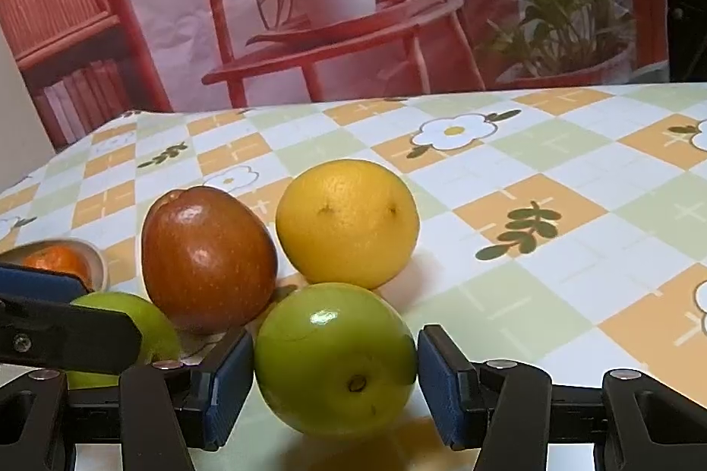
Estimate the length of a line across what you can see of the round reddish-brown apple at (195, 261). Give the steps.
Real span ≈ 5.8 cm
Edge pixels: (142, 270), (274, 248)
Span in the image = √((274 − 142)² + (270 − 248)²) = 134 px
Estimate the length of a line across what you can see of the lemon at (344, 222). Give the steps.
Real span ≈ 5.8 cm
Edge pixels: (275, 215), (418, 230)
Span in the image = √((418 − 275)² + (230 − 215)²) = 144 px
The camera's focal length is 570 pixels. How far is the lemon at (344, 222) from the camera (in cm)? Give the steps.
Depth = focal length × real span / span in the image = 570 × 5.8 / 144 = 23.0 cm
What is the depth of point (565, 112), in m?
0.34
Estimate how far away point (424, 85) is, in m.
0.97
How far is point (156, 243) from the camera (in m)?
0.23
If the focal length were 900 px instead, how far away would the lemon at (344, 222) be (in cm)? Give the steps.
Depth = focal length × real span / span in the image = 900 × 5.8 / 144 = 36.2 cm
